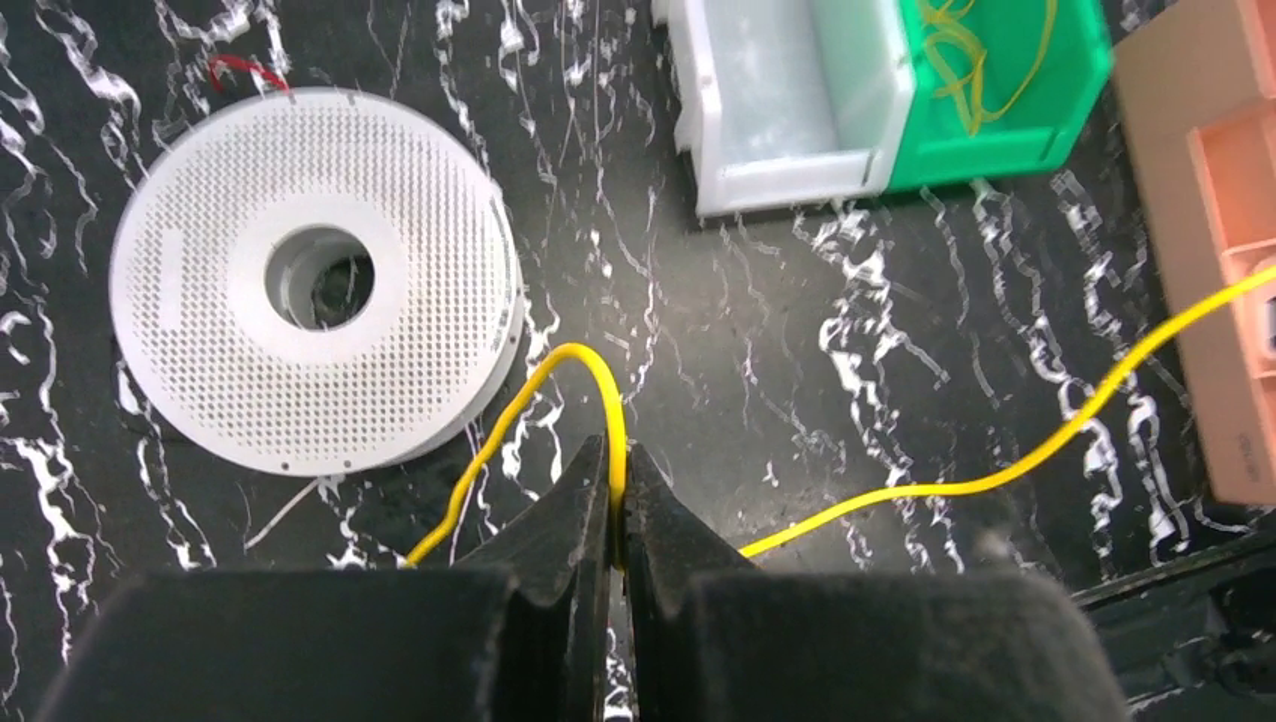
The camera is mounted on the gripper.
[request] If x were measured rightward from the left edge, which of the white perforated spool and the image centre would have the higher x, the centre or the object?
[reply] The centre.
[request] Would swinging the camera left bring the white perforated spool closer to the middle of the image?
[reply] Yes.
